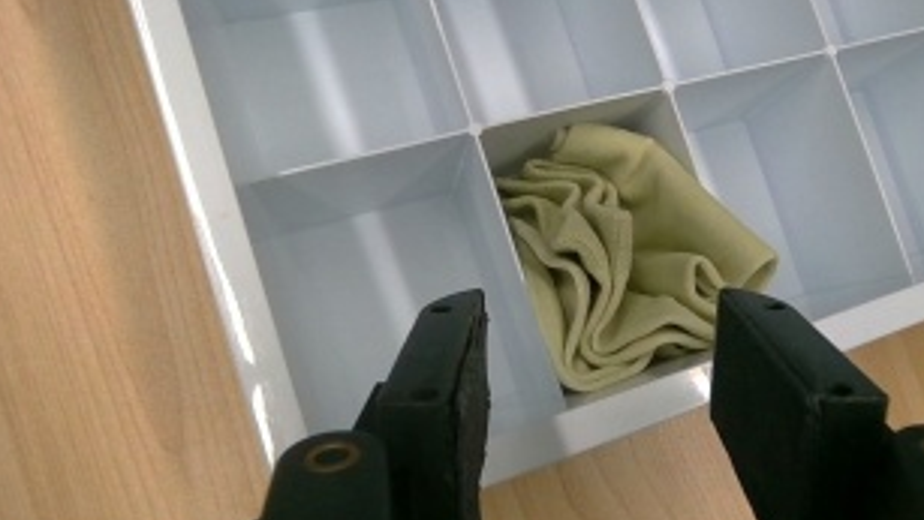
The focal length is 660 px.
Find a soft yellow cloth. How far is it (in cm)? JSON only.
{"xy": [609, 226], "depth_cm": 17.5}
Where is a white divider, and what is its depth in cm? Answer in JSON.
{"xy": [726, 7], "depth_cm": 24.7}
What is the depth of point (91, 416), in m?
0.193
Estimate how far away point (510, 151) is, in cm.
19.6
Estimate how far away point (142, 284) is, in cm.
20.1
